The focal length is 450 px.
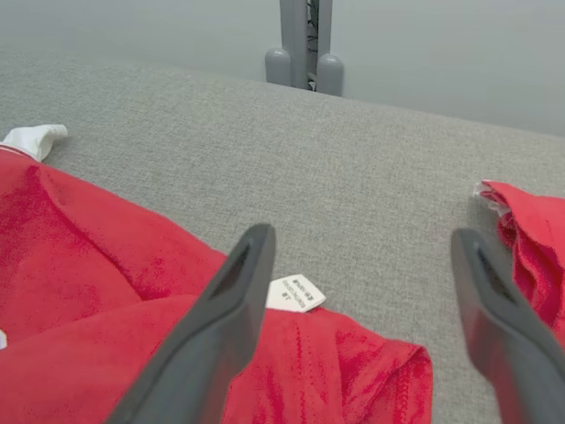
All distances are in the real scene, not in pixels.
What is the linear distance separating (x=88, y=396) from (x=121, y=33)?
658 mm

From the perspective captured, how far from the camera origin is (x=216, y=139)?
32.3 cm

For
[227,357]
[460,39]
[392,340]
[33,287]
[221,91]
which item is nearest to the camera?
[227,357]

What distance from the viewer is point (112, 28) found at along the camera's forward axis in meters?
0.716

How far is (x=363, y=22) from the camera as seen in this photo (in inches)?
23.23

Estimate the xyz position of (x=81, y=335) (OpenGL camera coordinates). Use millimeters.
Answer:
(-78, -49, -192)

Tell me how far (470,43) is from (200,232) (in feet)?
1.563

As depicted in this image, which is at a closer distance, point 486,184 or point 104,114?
point 486,184

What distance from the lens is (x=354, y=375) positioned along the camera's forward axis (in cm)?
18.6

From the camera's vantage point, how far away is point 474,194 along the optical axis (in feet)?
0.905

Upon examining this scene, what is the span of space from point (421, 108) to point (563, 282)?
535mm

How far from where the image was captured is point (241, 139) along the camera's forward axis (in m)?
0.323

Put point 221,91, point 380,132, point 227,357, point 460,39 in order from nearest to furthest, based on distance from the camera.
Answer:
1. point 227,357
2. point 380,132
3. point 221,91
4. point 460,39

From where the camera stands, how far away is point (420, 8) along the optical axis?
550 mm

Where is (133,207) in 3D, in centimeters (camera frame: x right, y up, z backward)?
(-7.6, 0.2, -25.2)

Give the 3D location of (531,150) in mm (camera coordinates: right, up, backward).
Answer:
(192, 49, -320)

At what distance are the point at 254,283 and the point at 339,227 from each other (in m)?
0.173

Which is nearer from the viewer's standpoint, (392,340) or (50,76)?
(392,340)

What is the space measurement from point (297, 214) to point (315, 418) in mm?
128

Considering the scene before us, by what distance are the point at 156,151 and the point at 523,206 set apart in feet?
0.751

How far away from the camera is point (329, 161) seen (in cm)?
30.5

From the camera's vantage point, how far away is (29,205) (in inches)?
9.65

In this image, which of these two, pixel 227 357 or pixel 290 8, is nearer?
pixel 227 357
